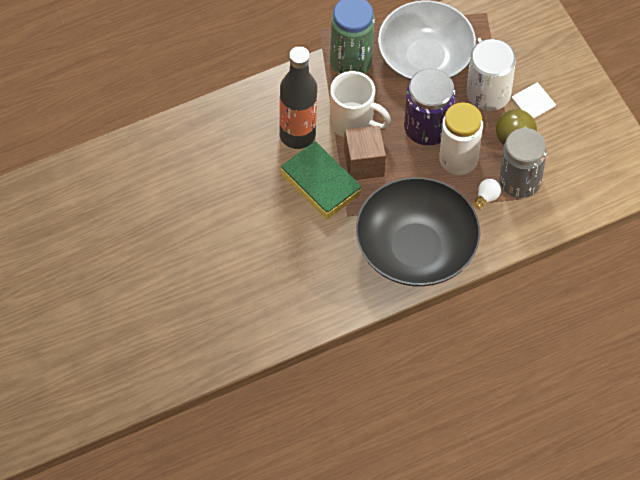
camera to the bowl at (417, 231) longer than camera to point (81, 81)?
no
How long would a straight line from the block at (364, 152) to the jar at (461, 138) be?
approximately 0.16m
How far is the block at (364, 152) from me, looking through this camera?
approximately 4.83m
